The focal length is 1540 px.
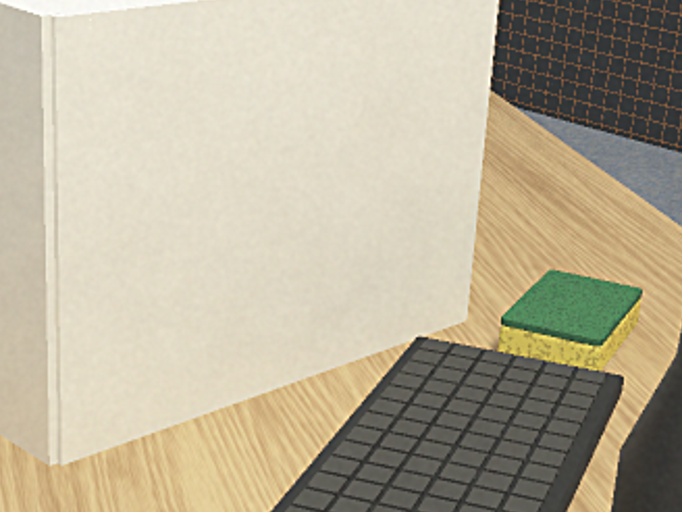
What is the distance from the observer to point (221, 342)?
0.850m

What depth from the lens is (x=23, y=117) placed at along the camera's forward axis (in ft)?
2.425

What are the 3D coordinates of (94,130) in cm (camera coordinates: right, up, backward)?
(-11.8, 6.0, -74.7)

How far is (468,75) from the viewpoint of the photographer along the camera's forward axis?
0.938 meters

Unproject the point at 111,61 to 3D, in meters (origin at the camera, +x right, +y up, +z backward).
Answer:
(-0.109, 0.092, -0.742)

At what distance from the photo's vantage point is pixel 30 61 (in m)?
0.725

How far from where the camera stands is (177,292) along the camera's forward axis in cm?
81.6

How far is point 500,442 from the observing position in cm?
81.5

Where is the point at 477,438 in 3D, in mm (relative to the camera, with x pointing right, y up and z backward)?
(72, -97, -812)

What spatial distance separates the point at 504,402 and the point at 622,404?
0.291ft

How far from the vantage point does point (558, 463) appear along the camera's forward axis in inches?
31.10

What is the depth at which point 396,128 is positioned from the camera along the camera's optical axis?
0.904 metres

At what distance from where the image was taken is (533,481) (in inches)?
30.28
